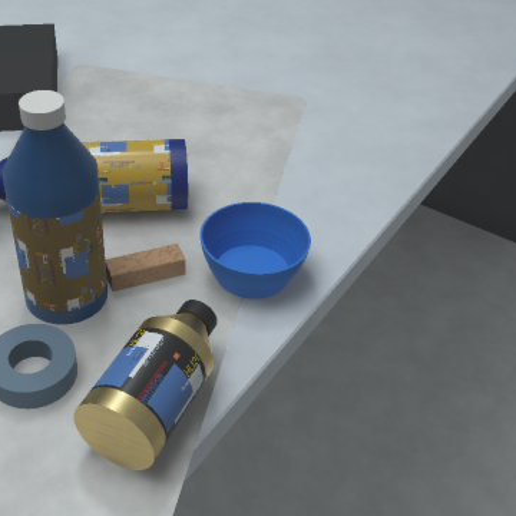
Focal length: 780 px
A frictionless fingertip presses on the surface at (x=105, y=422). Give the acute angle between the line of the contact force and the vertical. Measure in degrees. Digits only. 90
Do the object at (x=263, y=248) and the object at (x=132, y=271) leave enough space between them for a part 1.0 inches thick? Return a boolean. false
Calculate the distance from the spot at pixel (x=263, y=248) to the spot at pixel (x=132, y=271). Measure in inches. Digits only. 4.8
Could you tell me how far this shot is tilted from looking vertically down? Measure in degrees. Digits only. 48
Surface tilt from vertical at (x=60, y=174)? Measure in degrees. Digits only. 30
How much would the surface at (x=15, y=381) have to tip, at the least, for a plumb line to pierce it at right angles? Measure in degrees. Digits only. 0
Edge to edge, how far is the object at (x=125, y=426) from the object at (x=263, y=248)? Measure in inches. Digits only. 1.9
